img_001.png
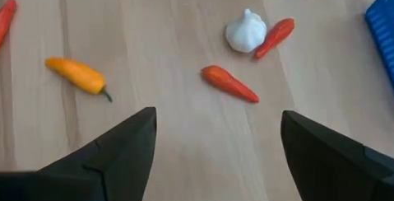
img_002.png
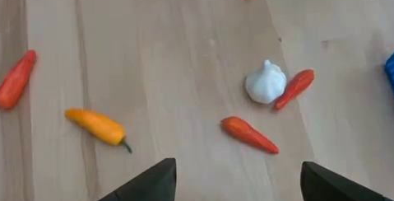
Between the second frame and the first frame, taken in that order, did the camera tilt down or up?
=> Down.
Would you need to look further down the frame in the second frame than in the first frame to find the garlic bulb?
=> Yes.
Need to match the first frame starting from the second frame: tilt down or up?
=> Down.
